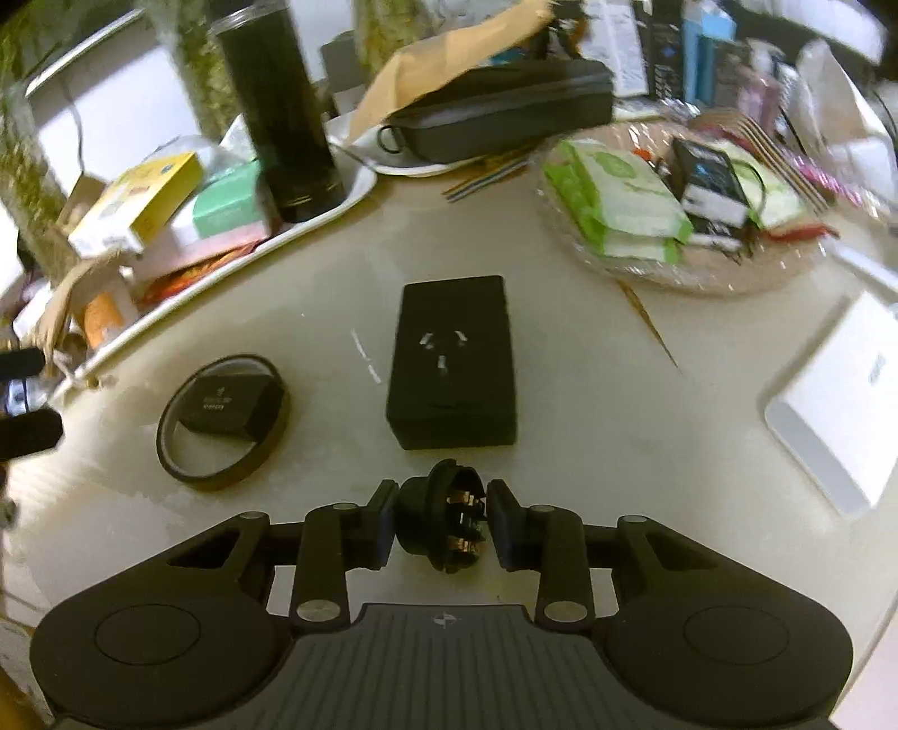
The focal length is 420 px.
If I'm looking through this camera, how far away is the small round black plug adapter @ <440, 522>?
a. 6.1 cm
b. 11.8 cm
b.
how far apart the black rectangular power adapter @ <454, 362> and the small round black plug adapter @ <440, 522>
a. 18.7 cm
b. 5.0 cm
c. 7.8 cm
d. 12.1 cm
c.
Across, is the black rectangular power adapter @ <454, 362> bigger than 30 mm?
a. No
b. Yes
b.
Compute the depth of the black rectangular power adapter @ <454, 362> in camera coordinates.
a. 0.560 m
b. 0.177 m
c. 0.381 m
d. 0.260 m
b.
